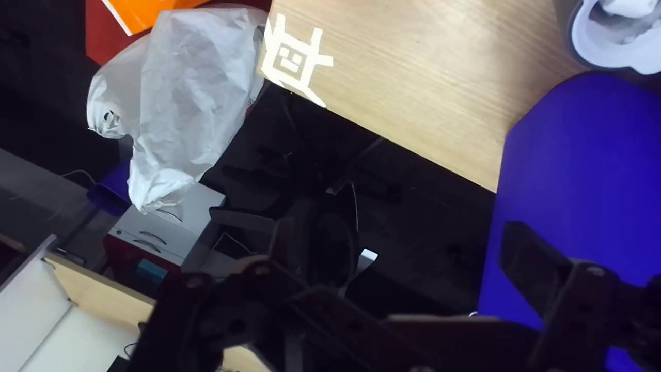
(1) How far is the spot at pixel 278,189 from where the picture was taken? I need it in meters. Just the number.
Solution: 1.22
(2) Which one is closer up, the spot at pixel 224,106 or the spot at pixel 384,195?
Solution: spot at pixel 224,106
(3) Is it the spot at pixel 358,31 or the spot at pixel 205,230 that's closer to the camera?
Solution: spot at pixel 358,31
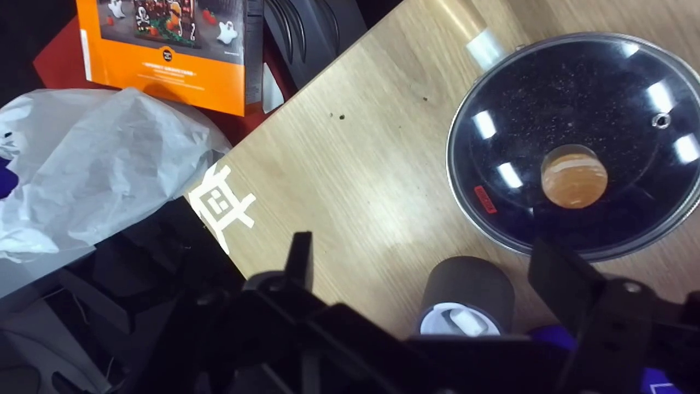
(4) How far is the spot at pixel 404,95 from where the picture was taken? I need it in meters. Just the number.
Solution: 0.39
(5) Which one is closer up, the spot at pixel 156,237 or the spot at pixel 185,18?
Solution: spot at pixel 185,18
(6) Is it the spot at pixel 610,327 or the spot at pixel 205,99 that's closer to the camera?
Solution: spot at pixel 610,327
